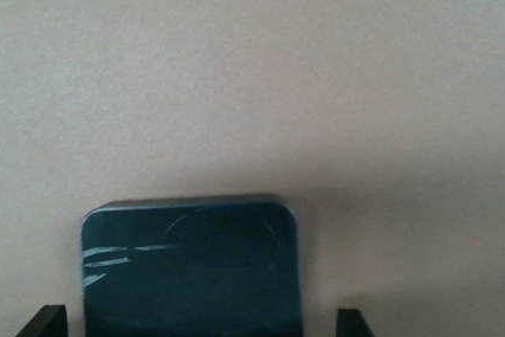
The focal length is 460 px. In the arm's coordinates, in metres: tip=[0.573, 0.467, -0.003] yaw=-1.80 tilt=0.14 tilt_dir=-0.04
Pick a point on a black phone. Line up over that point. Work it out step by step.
Black phone: at (196, 317)
Spot straight below the gripper: (205, 319)
Offset right in the image: about -0.003 m
Offset up in the image: about 0.004 m
Image right, in the arm's axes = (cos(yaw), sin(yaw)) = (cos(-1.80), sin(-1.80)) = (-0.227, -0.974)
Image up, in the arm's axes = (-sin(yaw), cos(yaw)) = (0.974, -0.227)
Move = offset right * image right + offset up * image up = -0.003 * (-0.227, -0.974) + 0.004 * (0.974, -0.227) = (0.005, 0.002) m
New position = tip + move = (0.573, 0.467) + (0.005, 0.002) = (0.578, 0.469) m
Length of the move = sqrt(0.005^2 + 0.002^2) = 0.005 m
Already lined up (within 0.02 m)? 0.005 < 0.02, so yes
